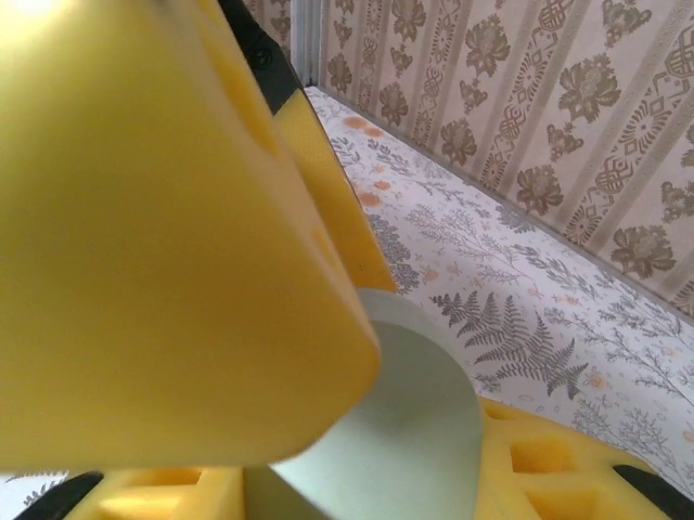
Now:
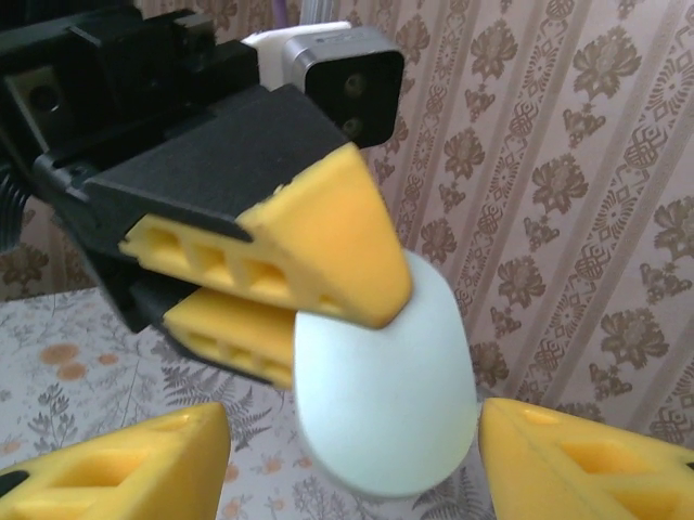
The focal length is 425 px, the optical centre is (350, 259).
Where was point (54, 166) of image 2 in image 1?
moved
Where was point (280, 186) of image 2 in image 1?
out of view
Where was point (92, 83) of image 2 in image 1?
out of view
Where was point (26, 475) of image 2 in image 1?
on the gripper
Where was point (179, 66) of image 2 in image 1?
moved
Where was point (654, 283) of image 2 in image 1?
out of view
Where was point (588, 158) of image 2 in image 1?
out of view
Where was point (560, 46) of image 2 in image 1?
out of view
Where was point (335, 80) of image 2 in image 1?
out of view
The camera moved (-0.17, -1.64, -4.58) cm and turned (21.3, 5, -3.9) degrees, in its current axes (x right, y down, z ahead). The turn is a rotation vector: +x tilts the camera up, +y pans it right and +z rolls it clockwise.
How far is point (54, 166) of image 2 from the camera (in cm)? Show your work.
In image 1: it moved, so can't triangulate
Estimated depth ≈ 9.4 cm
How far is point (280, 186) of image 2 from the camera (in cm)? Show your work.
In image 1: out of view, so can't triangulate
Estimated depth ≈ 8.6 cm
